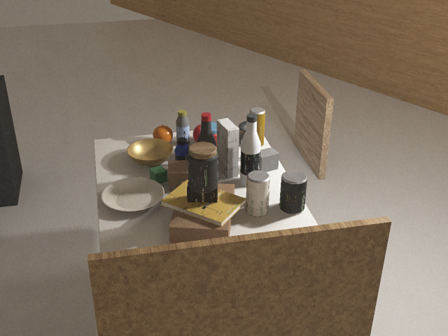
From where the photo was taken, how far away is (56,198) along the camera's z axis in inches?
124.24

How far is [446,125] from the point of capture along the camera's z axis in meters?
3.968

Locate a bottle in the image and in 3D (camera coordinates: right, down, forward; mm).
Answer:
[183,126], at (-140, -143, 1996)

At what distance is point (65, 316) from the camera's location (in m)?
2.396

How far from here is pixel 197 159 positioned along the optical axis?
1.518 m

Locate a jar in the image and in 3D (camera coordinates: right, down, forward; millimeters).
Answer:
[202, 167], at (-56, -1, 1524)

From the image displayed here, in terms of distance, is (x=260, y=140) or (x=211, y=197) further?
(x=260, y=140)

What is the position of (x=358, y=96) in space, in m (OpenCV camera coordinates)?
(1.010, -0.541, 4.391)

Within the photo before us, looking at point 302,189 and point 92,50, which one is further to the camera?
point 92,50

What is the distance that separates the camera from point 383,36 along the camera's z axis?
13.931ft

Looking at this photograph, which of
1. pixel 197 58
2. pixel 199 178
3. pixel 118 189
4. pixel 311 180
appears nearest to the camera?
pixel 199 178

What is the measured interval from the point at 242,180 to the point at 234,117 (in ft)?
7.480

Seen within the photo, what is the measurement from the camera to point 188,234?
1.544 meters

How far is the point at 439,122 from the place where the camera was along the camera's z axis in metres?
4.014

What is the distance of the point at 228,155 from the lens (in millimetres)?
1809

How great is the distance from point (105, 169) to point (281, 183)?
23.71 inches

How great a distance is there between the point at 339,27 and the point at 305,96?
4.393ft

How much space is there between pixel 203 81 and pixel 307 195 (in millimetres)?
1764

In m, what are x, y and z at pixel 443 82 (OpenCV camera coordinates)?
(1.522, -0.590, 4.040)
